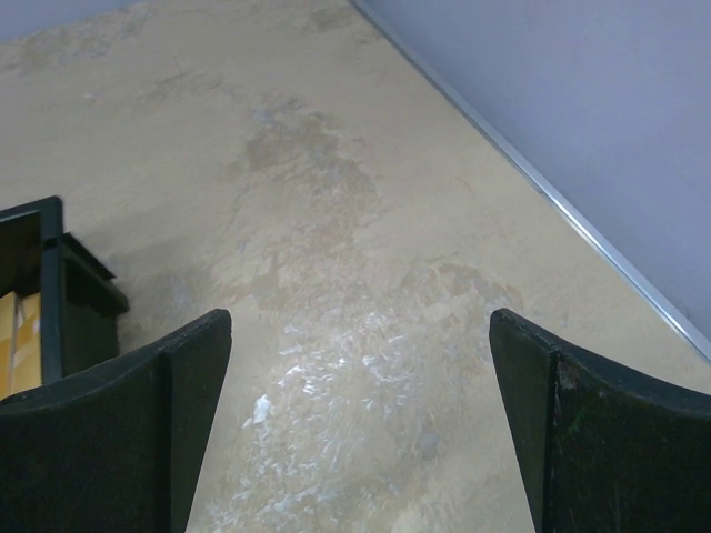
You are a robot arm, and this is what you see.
range to the spot at pixel (599, 255) = 12.0 inches
the spot at pixel (243, 356) range from camera = 10.7 inches
the spot at pixel (681, 220) depth (from camera) = 11.0 inches
estimated depth of the spot at pixel (432, 254) = 12.1 inches
